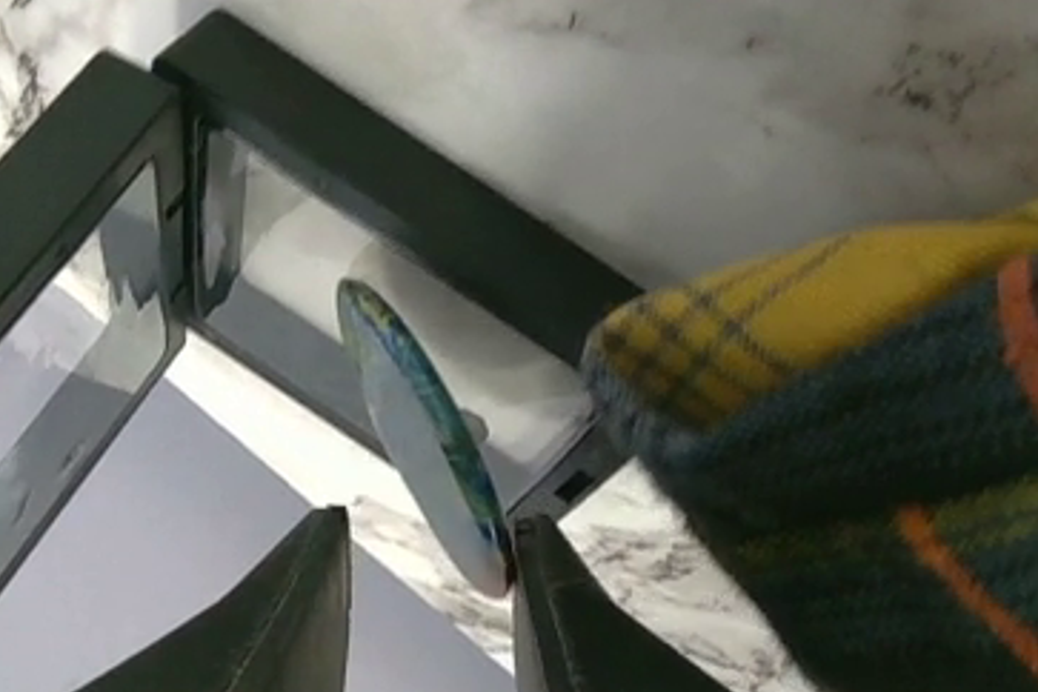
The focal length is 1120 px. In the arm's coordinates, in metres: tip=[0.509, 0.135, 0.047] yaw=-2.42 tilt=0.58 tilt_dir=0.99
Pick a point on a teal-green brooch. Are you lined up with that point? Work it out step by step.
Teal-green brooch: at (424, 433)
Going straight down, the gripper lands at: (490, 441)
Gap right in the picture ≈ -0.004 m
Gap up in the picture ≈ 0.013 m
Picture right, in the arm's axes = (cos(yaw), sin(yaw)) = (cos(-2.42), sin(-2.42)) = (-0.751, -0.661)
Picture up, in the arm's axes = (-sin(yaw), cos(yaw)) = (0.661, -0.751)
Move = gap right × picture right + gap up × picture up = -0.004 × (-0.751, -0.661) + 0.013 × (0.661, -0.751) = (0.012, -0.007) m
New position = tip + move = (0.509, 0.135) + (0.012, -0.007) = (0.521, 0.128) m
Distance to move = √(0.012² + (-0.007)²) = 0.014 m
Lined up (within 0.02 m)? 0.014 < 0.02, so yes
